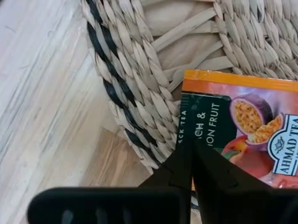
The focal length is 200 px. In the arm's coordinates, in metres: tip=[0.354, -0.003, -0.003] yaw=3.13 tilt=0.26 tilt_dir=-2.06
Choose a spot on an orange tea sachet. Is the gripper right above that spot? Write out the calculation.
Orange tea sachet: pixel (257, 131)
Spot straight below the gripper: (192, 147)
Gap right in the picture ~ 0.031 m
Gap up in the picture ~ 0.011 m
Picture right, in the arm's axes = (cos(yaw), sin(yaw)) = (cos(3.13), sin(3.13)) = (-1.000, 0.012)
Picture up, in the arm's axes = (-sin(yaw), cos(yaw)) = (-0.012, -1.000)
Move = gap right * picture right + gap up * picture up = 0.031 * (-1.000, 0.012) + 0.011 * (-0.012, -1.000) = (-0.031, -0.011) m
New position = tip + move = (0.354, -0.003) + (-0.031, -0.011) = (0.323, -0.014) m
Distance to move = sqrt((-0.031)**2 + (-0.011)**2) = 0.033 m
Lined up (within 0.02 m)? 0.033 >= 0.02, so no
